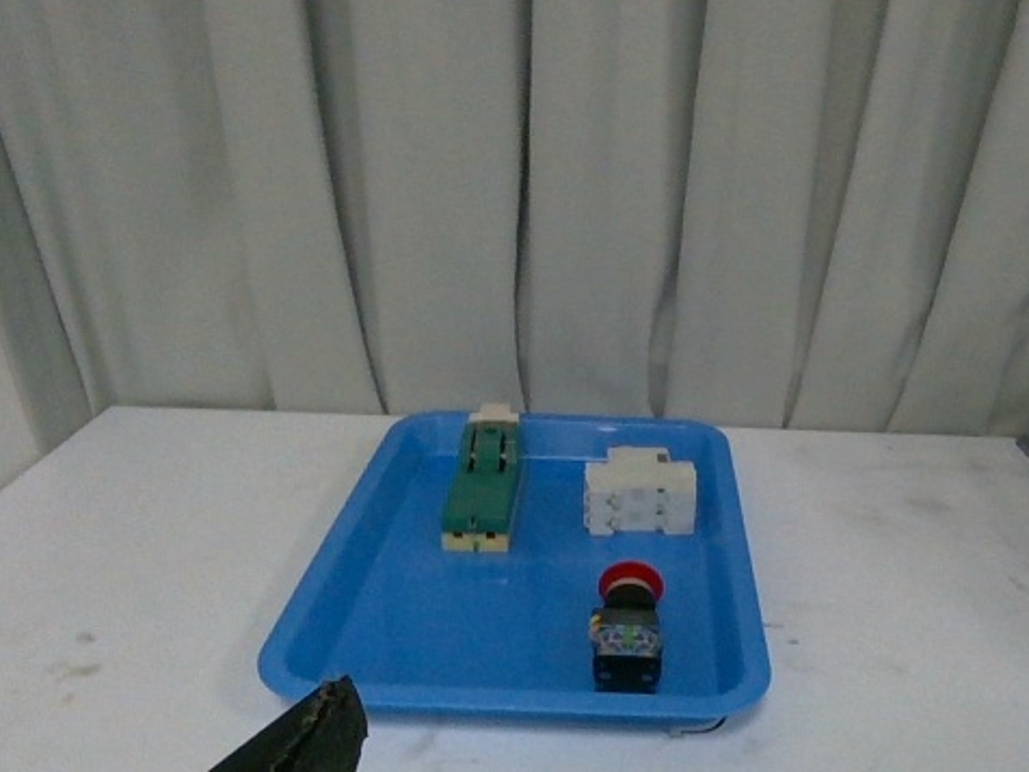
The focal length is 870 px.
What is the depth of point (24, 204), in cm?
64.0
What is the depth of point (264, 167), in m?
0.614
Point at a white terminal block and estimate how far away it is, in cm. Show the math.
Pixel: (643, 489)
Edge pixels: (586, 490), (695, 490)
Apparent size = 695 - 586 = 109 px
Physical size ≈ 7.3 cm
Depth = focal length × physical size / apparent size = 870 × 7.3 / 109 = 58.3 cm
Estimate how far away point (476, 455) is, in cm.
61.5
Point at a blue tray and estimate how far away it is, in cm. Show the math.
Pixel: (439, 634)
Edge pixels: (315, 554), (751, 578)
Apparent size = √((751 - 315)² + (578 - 554)²) = 437 px
Physical size ≈ 26.2 cm
Depth = focal length × physical size / apparent size = 870 × 26.2 / 437 = 52.2 cm
